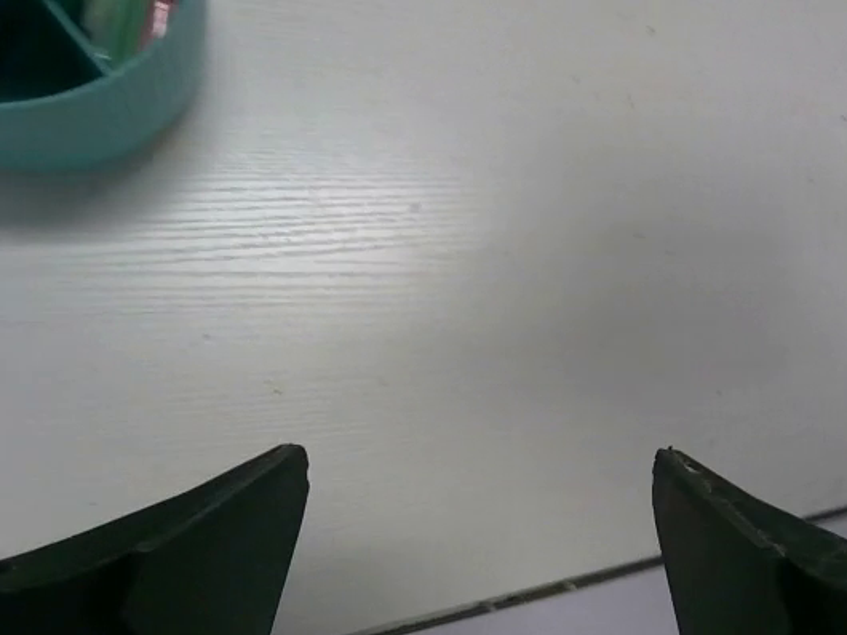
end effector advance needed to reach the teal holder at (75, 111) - 12.9 centimeters.
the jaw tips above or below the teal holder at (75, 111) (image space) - Below.
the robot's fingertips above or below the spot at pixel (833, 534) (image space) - Above.
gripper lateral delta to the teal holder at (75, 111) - Left by 14.3 centimeters.
